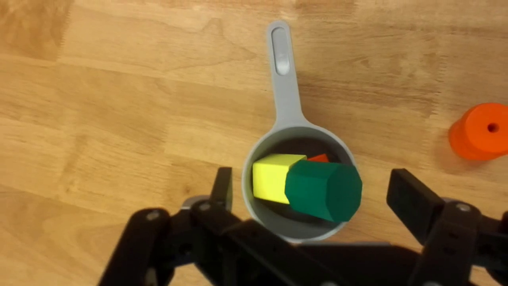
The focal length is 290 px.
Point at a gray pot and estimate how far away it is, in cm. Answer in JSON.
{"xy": [278, 225], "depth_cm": 22.7}
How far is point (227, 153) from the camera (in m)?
0.289
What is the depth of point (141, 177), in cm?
30.6
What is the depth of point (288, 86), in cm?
22.2
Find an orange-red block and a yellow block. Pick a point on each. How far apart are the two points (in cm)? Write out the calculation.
Orange-red block: pixel (482, 132), depth ≈ 20.6 cm
Yellow block: pixel (274, 178), depth ≈ 21.7 cm
Difference in the image plane ≈ 15.1 cm
Depth difference = 21.7 − 20.6 = 1.1 cm
Total distance = √(difference in the image plane² + depth difference²) = √(15.1² + 1.1²) = 15.1 cm
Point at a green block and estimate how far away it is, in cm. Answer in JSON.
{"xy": [322, 190], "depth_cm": 17.8}
